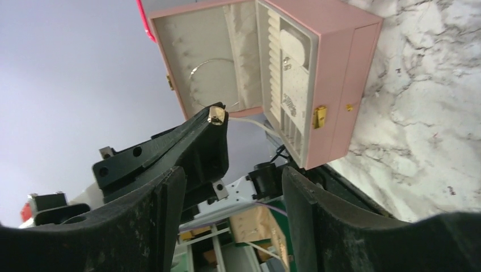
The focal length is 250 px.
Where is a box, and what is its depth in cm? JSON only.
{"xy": [271, 56], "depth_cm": 43.7}
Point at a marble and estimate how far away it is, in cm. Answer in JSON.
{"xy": [411, 162], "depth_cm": 29.1}
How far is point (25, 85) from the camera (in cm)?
66.1
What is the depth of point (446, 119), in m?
0.233
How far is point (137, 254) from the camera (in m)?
0.076
